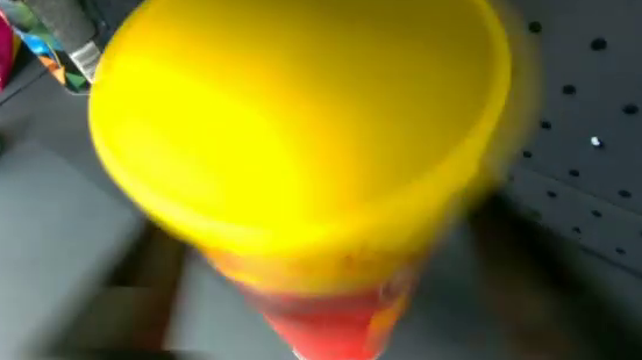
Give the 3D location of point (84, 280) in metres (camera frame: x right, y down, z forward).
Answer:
(-0.181, 0.077, 0.279)

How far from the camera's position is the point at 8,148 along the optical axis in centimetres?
36.0

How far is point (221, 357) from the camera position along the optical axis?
0.809 feet

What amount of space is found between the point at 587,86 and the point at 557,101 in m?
0.016

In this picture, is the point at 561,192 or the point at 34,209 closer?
the point at 561,192

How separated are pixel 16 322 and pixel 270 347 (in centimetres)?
18.8

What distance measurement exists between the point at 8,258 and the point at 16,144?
13.1 centimetres

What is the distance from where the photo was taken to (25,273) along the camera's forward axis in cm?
28.3

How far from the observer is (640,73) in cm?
18.7

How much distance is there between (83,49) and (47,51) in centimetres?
3.0

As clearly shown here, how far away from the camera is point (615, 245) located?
25.3cm

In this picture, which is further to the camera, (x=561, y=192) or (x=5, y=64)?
(x=5, y=64)

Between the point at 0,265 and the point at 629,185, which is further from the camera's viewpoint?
the point at 0,265

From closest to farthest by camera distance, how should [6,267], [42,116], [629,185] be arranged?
[629,185], [6,267], [42,116]

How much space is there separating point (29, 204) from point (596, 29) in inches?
16.44

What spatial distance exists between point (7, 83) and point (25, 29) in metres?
0.137

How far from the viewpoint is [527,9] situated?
19.5 cm

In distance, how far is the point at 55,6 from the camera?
0.314 metres

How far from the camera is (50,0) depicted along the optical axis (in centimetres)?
30.9

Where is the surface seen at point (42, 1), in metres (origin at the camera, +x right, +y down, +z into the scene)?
(-0.232, -0.149, 0.306)

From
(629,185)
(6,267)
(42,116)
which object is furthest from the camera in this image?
(42,116)

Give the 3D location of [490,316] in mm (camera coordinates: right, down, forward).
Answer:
(105, 86, 245)

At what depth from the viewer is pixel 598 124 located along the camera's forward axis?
0.705 ft
